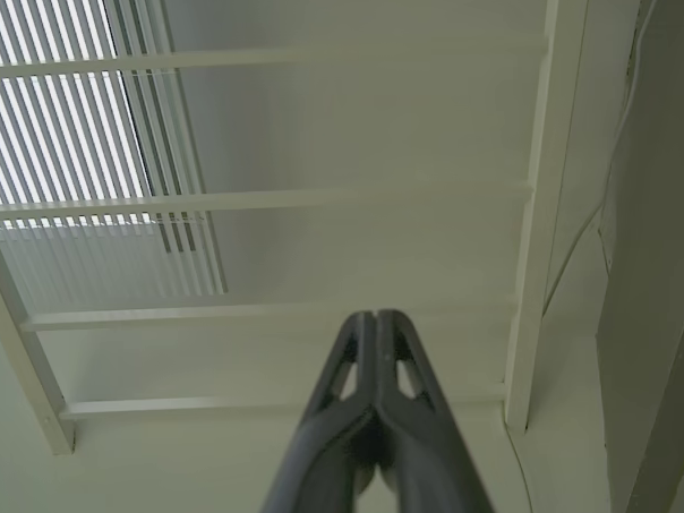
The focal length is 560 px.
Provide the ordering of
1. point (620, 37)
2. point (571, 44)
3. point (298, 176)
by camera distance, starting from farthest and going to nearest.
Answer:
1. point (298, 176)
2. point (620, 37)
3. point (571, 44)

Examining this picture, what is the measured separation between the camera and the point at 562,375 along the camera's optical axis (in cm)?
101.8

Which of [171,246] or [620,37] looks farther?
[171,246]

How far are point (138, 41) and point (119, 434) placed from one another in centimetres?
71.3

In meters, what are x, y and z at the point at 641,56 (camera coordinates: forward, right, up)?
(0.808, 0.441, 0.295)

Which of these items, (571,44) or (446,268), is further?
(446,268)

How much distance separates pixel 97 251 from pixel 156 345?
222 millimetres

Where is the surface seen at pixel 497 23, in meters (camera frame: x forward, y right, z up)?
(0.910, 0.254, 0.380)

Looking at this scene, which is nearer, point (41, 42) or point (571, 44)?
point (571, 44)

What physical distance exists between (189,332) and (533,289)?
652mm

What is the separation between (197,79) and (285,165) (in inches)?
8.16

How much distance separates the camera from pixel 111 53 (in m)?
0.878

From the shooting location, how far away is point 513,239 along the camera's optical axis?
106.4 centimetres

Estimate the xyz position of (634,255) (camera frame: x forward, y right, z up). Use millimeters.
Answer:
(856, 461, 1)

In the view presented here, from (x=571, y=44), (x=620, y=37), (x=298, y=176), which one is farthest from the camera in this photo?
(x=298, y=176)

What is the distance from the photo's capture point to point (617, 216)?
91.0cm

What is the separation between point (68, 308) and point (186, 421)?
1.179ft

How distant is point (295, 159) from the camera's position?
102.0 centimetres

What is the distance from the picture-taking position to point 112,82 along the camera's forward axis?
0.902m

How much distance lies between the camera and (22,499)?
1.027 m

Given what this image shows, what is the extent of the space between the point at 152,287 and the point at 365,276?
1.435 feet

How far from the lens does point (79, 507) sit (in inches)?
39.98

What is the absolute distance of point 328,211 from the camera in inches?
41.31
